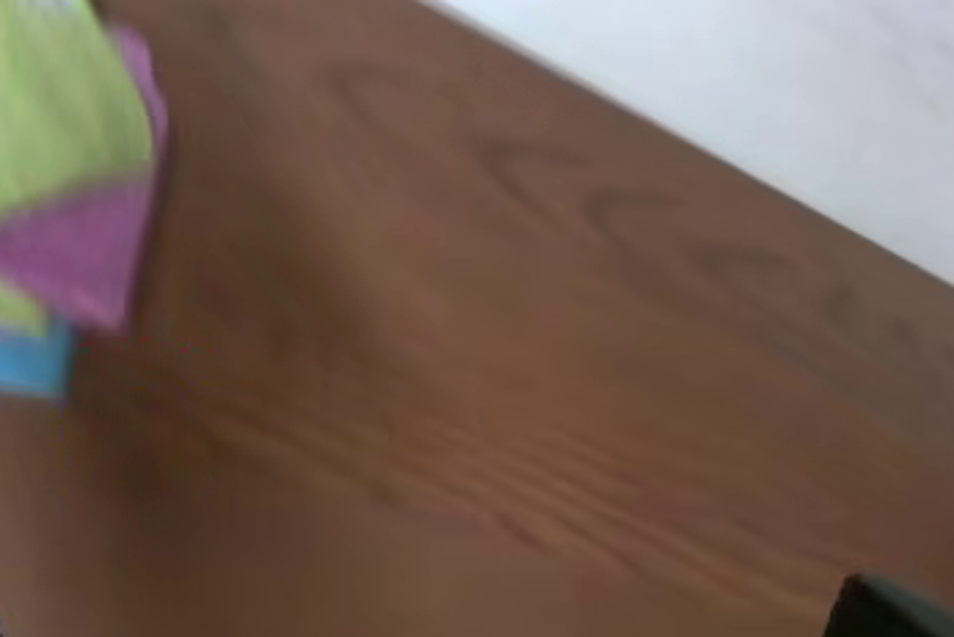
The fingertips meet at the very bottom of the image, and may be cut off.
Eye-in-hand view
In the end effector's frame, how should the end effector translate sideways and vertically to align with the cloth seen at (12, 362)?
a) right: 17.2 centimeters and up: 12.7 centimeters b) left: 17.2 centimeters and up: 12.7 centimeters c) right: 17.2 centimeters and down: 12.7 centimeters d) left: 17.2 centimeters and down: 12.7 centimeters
d)
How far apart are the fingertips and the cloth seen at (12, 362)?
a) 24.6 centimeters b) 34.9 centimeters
b)
